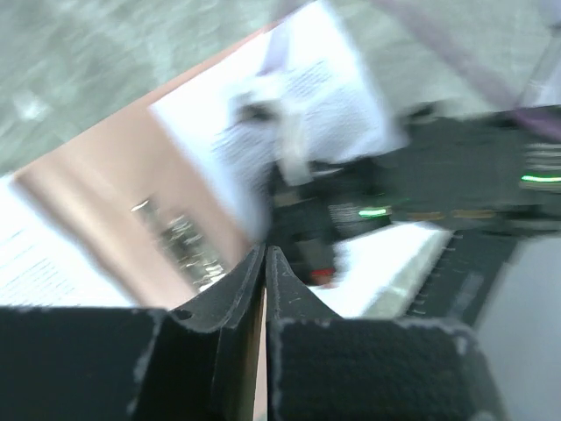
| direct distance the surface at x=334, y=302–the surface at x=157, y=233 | 19.8 cm |
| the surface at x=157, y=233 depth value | 29.5 cm |
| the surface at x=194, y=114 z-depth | 30.6 cm |
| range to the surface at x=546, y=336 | 54.5 cm |
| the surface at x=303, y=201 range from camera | 25.7 cm |
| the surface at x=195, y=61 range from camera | 30.6 cm |
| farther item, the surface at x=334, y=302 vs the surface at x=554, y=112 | the surface at x=334, y=302 |
